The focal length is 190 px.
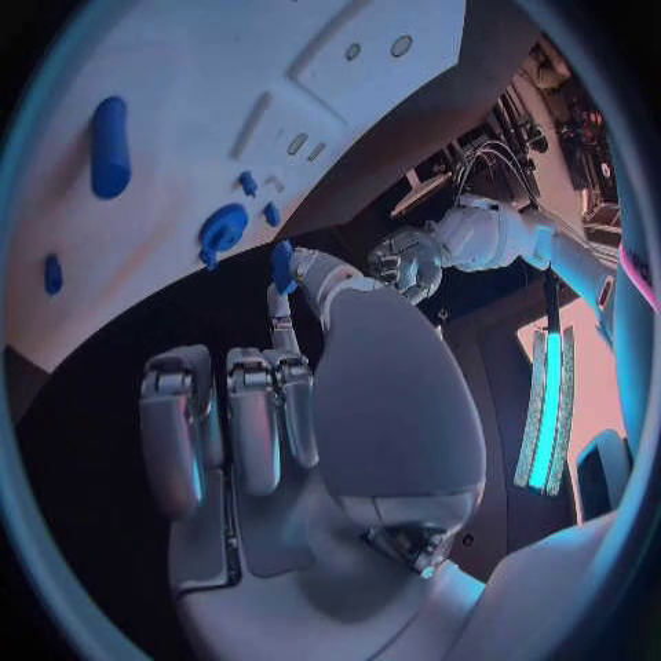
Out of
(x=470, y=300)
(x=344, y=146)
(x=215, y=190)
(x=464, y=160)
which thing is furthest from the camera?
(x=470, y=300)

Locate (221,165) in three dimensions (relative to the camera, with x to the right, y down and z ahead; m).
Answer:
(-0.084, -0.106, 0.113)

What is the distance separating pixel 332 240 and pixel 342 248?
11.8 cm

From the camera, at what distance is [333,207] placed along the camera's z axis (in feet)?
1.405

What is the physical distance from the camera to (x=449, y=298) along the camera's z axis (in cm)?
236.9

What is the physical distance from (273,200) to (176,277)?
0.155 metres

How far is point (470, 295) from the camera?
214.9cm

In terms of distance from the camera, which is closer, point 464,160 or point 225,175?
point 225,175

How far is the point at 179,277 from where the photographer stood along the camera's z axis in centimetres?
20.2

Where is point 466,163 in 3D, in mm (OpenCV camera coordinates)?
(863, -824, 767)

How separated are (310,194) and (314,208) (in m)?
0.072

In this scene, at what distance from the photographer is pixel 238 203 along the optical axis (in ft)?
0.580

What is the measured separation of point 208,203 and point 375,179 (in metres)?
0.408

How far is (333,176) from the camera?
0.882 feet

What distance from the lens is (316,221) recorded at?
0.437 metres

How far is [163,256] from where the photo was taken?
5.58 inches

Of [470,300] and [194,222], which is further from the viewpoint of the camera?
[470,300]

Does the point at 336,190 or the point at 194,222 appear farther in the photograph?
the point at 336,190

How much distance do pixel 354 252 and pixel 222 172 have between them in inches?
56.03

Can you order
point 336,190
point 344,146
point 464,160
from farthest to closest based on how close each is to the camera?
point 464,160 > point 336,190 > point 344,146

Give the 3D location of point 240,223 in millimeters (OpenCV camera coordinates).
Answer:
(-98, -97, 186)

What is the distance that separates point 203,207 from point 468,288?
2.941 meters

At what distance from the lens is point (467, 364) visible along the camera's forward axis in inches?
70.83
